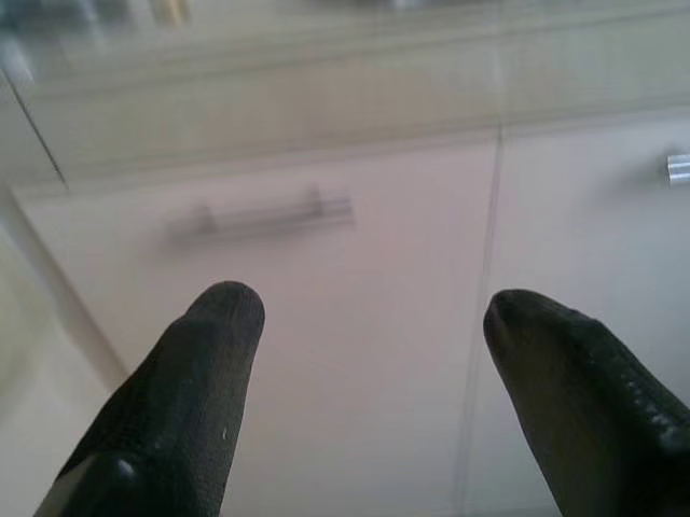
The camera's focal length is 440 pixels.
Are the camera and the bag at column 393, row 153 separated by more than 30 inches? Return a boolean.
I can't tell, because I don't see any bag.
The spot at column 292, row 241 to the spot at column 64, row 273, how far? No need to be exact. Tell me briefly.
Roughly 9 inches.
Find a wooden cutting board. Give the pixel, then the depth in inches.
I can't spot any wooden cutting board.
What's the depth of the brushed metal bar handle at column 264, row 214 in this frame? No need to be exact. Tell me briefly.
Somewhere near 15 inches.
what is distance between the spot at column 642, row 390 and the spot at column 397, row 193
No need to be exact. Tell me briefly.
roughly 12 inches
